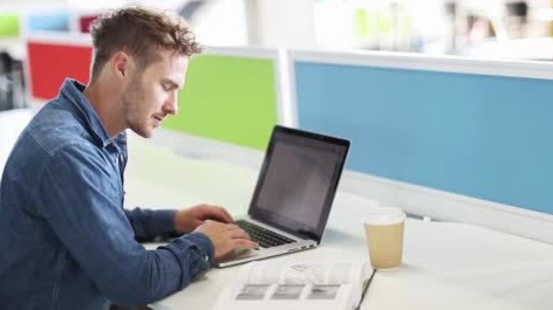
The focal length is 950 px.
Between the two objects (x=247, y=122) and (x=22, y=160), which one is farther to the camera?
(x=247, y=122)

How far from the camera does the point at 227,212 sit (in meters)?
2.25

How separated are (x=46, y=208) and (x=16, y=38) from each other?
27.0 feet

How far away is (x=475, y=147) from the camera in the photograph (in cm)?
215

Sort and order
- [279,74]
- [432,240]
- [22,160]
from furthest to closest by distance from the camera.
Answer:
[279,74] > [432,240] > [22,160]

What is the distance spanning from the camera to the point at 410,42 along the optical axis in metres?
11.5

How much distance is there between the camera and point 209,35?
8701mm

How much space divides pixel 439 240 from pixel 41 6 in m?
8.52

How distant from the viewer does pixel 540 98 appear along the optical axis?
1.96 metres

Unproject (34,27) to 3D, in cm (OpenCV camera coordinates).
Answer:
(-225, -119, 879)

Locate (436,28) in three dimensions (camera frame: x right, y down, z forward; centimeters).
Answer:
(197, -156, 1174)

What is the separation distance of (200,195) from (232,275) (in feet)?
2.50

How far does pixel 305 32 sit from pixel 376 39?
2.22m

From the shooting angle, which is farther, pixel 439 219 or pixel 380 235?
pixel 439 219

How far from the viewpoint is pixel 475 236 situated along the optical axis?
6.79 feet

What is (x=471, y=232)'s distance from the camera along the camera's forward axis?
211 cm

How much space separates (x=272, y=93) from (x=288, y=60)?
0.13 m

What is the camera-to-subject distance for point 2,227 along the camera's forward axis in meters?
1.76

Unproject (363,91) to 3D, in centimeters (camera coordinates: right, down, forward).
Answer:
(22, -16, 244)

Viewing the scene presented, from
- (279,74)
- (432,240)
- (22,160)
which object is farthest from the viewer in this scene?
(279,74)

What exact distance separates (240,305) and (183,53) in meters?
0.52

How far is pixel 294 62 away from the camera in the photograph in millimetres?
2670

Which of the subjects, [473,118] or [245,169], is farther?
[245,169]
